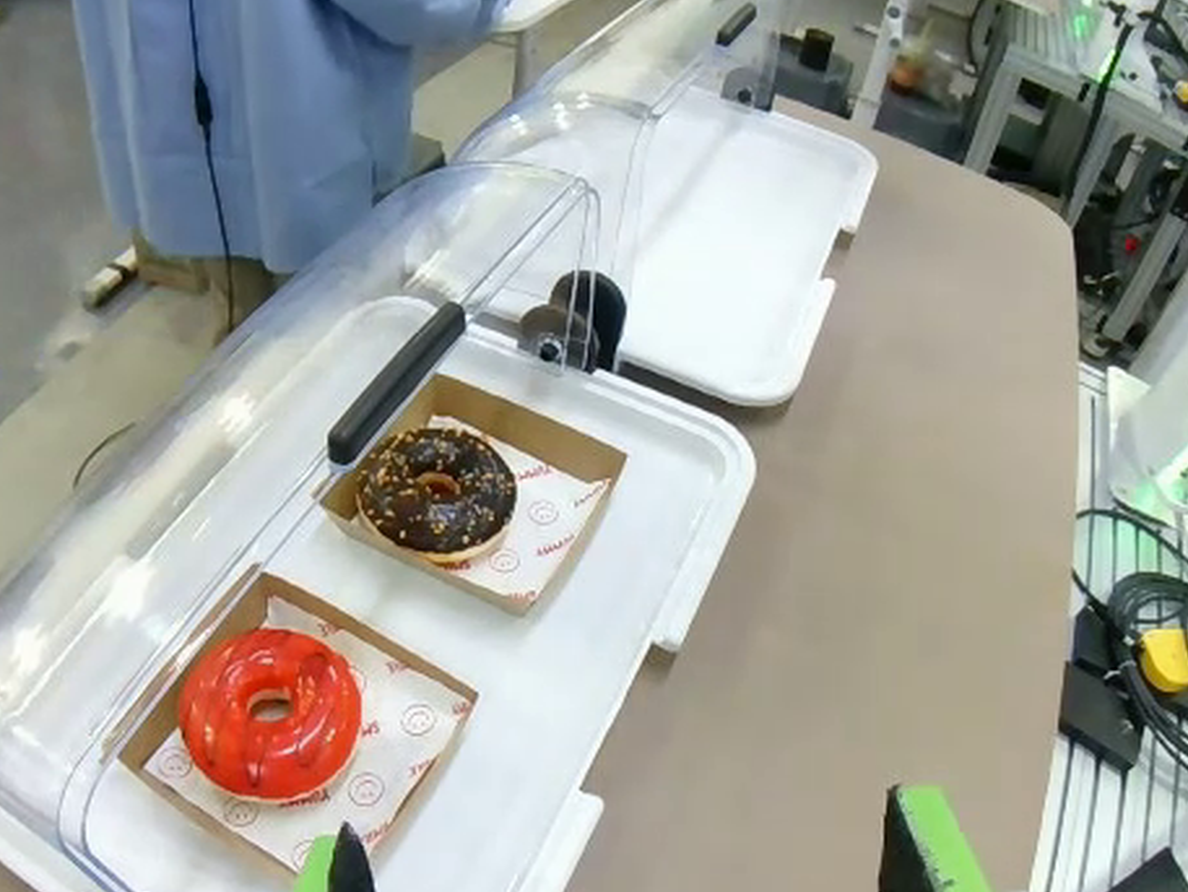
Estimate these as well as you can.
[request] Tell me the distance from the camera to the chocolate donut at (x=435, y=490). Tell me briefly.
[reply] Close to 0.542 m.
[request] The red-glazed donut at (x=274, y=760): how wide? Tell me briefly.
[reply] roughly 0.089 m
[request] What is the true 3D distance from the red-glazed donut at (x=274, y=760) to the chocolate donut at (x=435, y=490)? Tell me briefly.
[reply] About 0.190 m apart.
